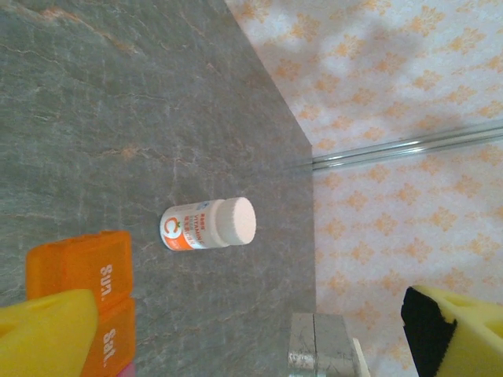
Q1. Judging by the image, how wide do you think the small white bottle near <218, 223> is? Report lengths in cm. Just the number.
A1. 4.2

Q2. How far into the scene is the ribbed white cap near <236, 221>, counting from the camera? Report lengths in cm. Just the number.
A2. 25.6

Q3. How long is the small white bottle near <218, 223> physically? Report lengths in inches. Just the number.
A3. 3.6

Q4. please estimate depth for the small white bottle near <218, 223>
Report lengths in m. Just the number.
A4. 0.259

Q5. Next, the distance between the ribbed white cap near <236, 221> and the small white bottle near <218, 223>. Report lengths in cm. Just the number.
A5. 1.6

